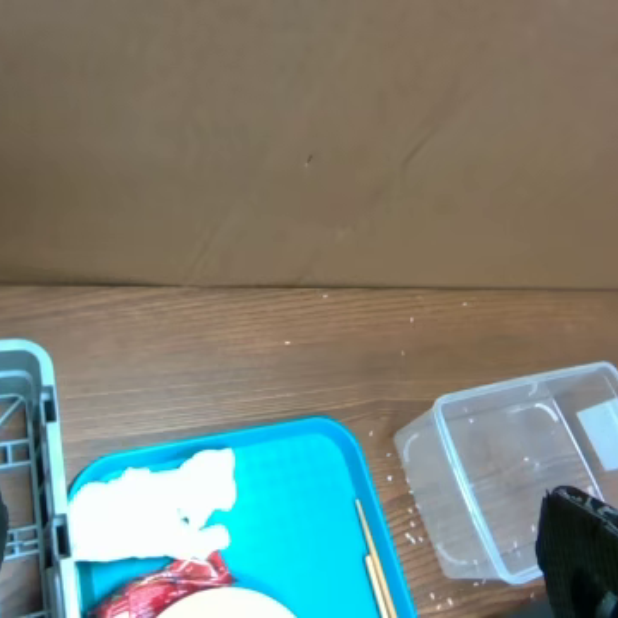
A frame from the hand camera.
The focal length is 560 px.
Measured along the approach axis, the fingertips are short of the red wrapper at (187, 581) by 24.9 centimetres.
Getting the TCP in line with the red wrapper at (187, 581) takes 7.3 centimetres to the left and 34.0 centimetres down.
